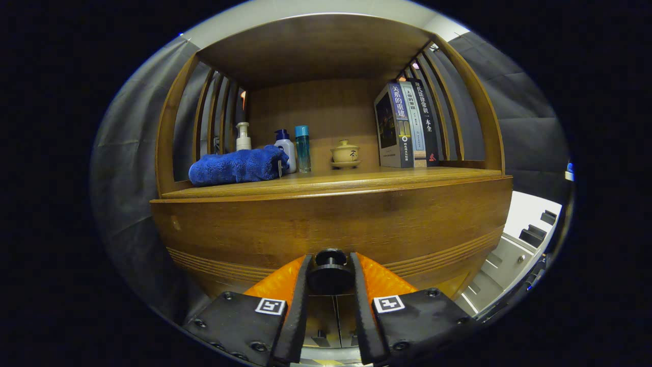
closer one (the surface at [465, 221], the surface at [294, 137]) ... the surface at [465, 221]
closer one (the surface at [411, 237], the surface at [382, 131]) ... the surface at [411, 237]
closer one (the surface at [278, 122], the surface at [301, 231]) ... the surface at [301, 231]
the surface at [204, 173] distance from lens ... 0.22 m
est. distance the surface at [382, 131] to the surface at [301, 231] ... 0.41 m
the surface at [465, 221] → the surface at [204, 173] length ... 0.41 m
